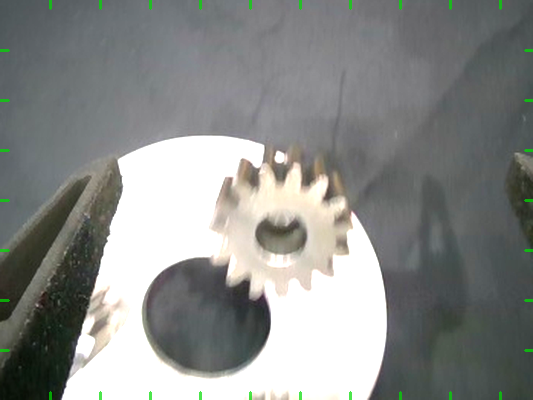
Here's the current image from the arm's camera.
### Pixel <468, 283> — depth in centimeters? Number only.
19.4

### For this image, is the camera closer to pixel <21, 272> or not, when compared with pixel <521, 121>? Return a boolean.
true

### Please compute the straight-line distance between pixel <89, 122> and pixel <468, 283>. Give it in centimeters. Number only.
16.2

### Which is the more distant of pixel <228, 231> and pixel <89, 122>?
pixel <89, 122>

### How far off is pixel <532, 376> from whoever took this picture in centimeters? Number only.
19.5

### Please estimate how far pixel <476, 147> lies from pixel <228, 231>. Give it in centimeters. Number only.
10.7

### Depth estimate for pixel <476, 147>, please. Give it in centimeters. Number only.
19.1

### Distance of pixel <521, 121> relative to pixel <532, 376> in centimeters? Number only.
10.0

